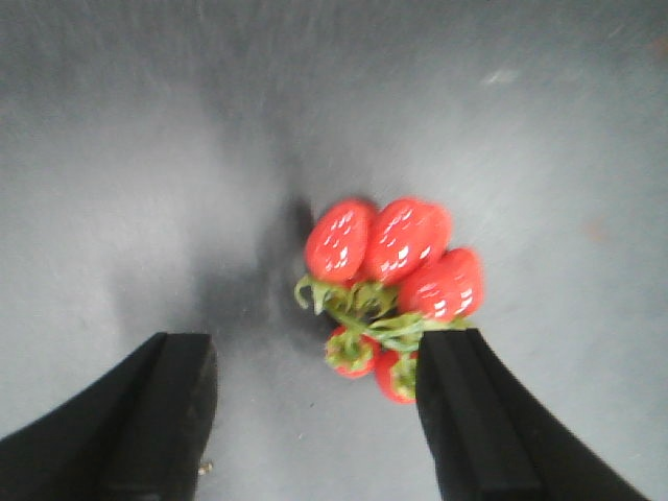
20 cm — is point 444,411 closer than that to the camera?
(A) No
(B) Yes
(B) Yes
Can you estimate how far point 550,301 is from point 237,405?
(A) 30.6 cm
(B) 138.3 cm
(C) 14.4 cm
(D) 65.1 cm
(C) 14.4 cm
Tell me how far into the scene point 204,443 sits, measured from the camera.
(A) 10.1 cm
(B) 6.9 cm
(A) 10.1 cm
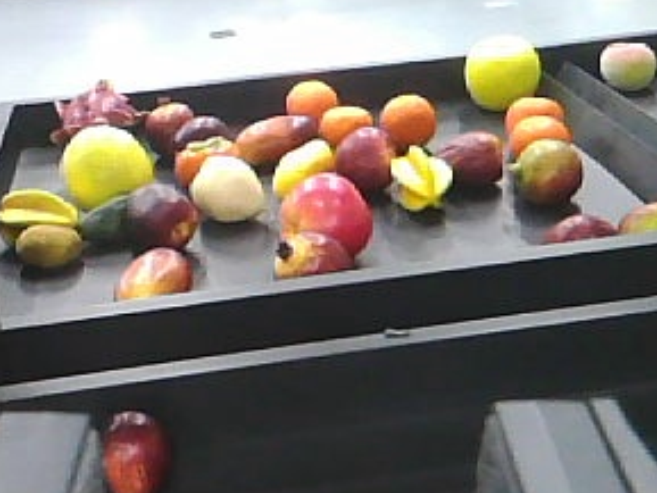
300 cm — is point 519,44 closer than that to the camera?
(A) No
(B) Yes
(B) Yes
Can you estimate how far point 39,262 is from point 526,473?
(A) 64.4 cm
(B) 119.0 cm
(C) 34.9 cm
(B) 119.0 cm
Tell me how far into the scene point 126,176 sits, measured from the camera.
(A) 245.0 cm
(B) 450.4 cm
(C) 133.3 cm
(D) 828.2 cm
(C) 133.3 cm
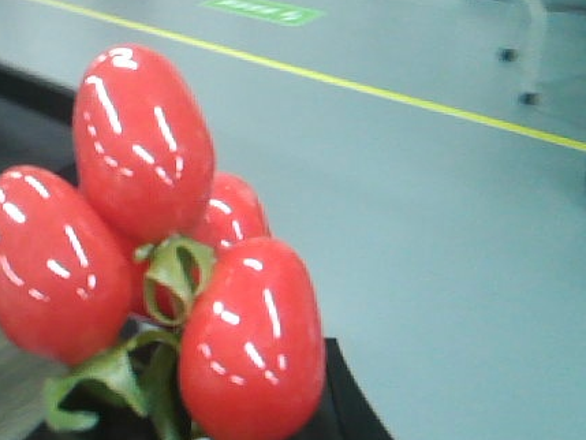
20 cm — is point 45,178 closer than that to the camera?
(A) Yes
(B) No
(A) Yes
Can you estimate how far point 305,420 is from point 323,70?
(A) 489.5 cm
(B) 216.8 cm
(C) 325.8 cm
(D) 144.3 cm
(C) 325.8 cm
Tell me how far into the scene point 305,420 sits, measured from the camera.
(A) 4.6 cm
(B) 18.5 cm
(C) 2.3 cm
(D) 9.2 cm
(D) 9.2 cm
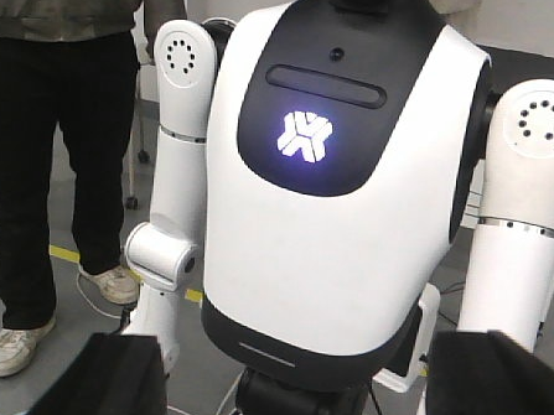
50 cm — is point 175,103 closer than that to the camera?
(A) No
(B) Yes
(A) No
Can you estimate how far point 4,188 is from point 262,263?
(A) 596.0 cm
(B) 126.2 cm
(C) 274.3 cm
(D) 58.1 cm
(B) 126.2 cm
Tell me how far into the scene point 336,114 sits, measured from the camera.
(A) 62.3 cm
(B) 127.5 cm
(A) 62.3 cm
